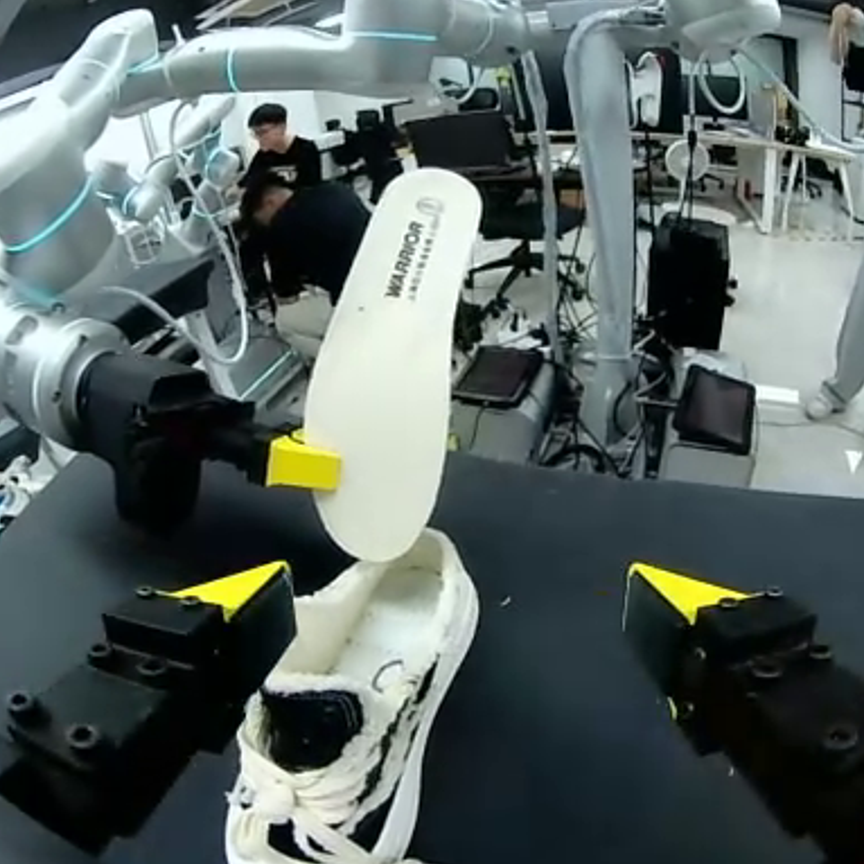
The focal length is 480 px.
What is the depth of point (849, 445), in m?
1.307
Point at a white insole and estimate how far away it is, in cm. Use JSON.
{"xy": [389, 371], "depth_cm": 26.7}
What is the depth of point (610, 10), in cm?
63.0
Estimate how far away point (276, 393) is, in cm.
195.0
